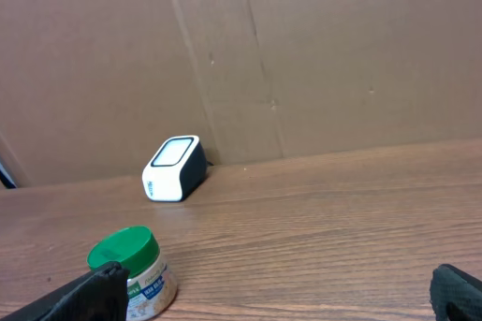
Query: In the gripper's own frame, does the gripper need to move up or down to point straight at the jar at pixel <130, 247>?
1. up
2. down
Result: 2. down
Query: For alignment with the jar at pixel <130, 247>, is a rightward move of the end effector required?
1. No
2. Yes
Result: 1. No
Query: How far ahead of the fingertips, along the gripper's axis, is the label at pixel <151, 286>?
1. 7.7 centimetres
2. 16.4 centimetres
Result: 2. 16.4 centimetres
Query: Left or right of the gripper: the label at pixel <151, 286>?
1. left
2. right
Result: 1. left
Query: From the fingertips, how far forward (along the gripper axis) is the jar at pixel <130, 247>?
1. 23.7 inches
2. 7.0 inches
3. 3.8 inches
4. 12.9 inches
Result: 2. 7.0 inches
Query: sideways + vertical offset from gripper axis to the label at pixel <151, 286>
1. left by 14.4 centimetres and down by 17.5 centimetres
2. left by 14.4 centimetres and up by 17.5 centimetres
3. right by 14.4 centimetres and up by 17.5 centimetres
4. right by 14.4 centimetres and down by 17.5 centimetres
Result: 1. left by 14.4 centimetres and down by 17.5 centimetres
